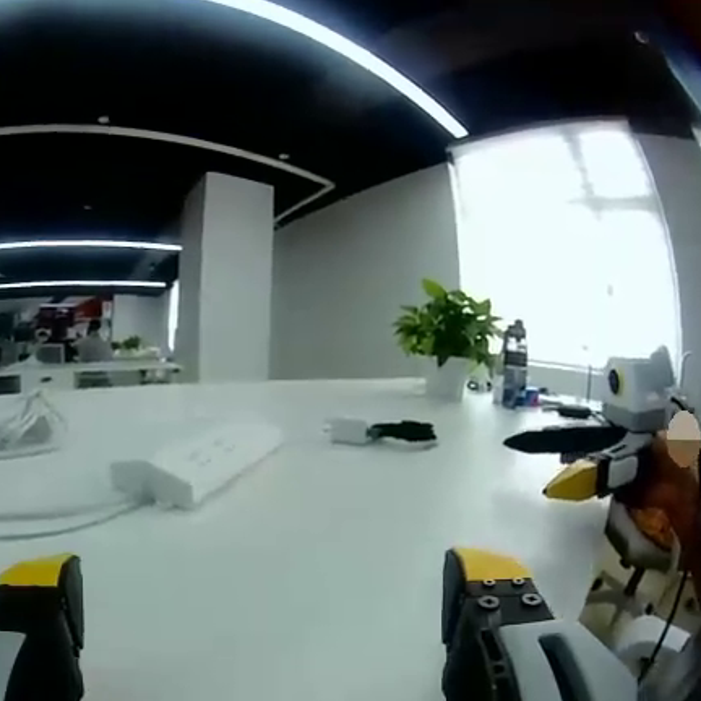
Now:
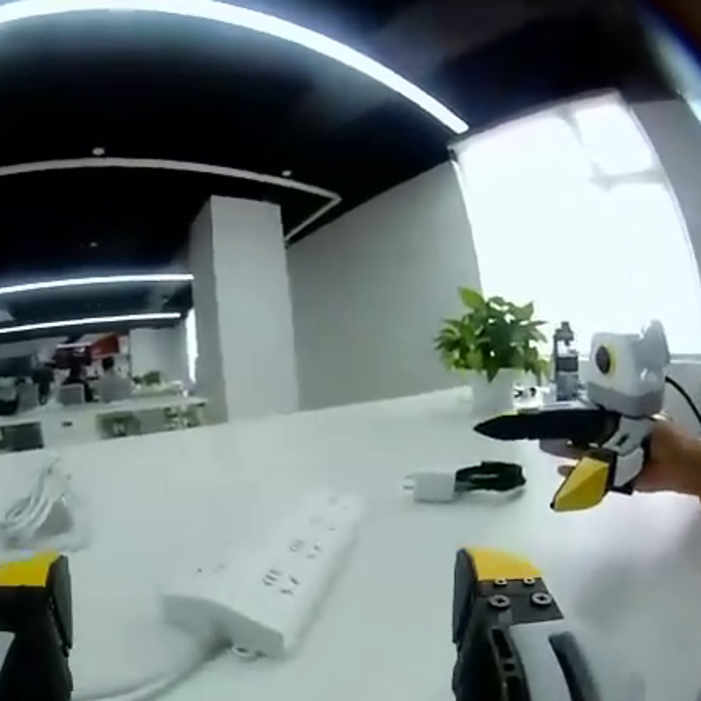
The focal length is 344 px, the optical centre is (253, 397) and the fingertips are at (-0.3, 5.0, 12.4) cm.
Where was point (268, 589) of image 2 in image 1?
[190, 460]
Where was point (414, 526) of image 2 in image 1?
[329, 459]
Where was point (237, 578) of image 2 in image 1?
[170, 452]
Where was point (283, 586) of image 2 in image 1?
[202, 461]
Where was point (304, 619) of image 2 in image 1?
[214, 489]
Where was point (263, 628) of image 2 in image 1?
[178, 481]
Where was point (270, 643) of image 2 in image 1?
[182, 494]
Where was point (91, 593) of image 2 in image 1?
[57, 469]
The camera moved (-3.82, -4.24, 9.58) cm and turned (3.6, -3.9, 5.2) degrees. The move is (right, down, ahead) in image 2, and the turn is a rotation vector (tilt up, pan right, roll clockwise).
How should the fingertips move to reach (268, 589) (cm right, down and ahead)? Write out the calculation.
Match in image 1: (190, 460)
Lens distortion: too large to triangulate
Depth ≈ 18.8 cm
Right of the camera ≈ 0.9 cm
Down from the camera ≈ 11.8 cm
Offset = (right, down, depth) - fingertips = (0.9, 11.8, 18.8) - (-0.3, 5.0, 12.4) = (1.2, 6.8, 6.4) cm
Between the fingers? no
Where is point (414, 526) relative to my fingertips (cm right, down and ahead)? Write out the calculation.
Match in image 1: (329, 459)
Lens distortion: too large to triangulate
Depth ≈ 29.7 cm
Right of the camera ≈ 15.9 cm
Down from the camera ≈ 12.7 cm
Offset = (right, down, depth) - fingertips = (15.9, 12.7, 29.7) - (-0.3, 5.0, 12.4) = (16.2, 7.7, 17.3) cm
Between the fingers? no
